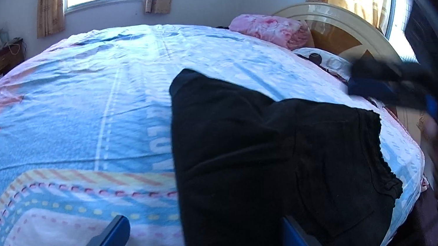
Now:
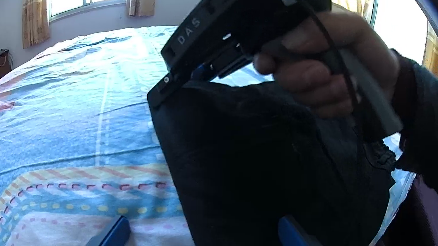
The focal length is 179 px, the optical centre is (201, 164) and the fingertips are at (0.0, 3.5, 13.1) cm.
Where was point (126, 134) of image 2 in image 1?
[126, 140]
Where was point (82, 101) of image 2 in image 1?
[87, 102]
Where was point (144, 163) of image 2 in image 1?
[140, 172]
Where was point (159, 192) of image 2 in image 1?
[151, 201]
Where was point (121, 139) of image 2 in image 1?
[121, 145]
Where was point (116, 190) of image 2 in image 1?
[111, 196]
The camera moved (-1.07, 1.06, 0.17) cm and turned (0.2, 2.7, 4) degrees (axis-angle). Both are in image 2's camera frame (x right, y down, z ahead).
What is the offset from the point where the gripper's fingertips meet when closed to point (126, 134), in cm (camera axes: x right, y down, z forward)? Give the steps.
Match in image 1: (126, 140)
Lens distortion: small
Without the rotation = (126, 140) rotated by (-0.2, -2.7, -4) degrees = (114, 146)
Parallax in x = 114 − 126 = -12 px
Pixels from centre = 114 − 201 = -87 px
Depth = (focal length × move right − pixels from centre × move ahead) / parallax = (179 × (-1.07) − (-87) × 0.17) / (-12) = (-191.53 − (-14.79)) / (-12) = -176.74 / (-12) = 14.7 cm
Right of the camera ≈ -6.7 cm
Down from the camera ≈ -2.7 cm
From the fingertips = (right, down, depth) − fingertips = (-6.7, -2.7, 14.7) − (0.0, 3.5, 13.1) = (-6.7, -6.2, 1.6) cm
Would the fingertips close on that exact spot? no
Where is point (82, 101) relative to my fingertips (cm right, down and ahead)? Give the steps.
Match in image 1: (87, 102)
Lens distortion: too large to triangulate
Depth ≈ 18.7 cm
Right of the camera ≈ -15.8 cm
Down from the camera ≈ -8.3 cm
From the fingertips = (right, down, depth) − fingertips = (-15.8, -8.3, 18.7) − (0.0, 3.5, 13.1) = (-15.8, -11.8, 5.6) cm
Would the fingertips close on that exact spot? no
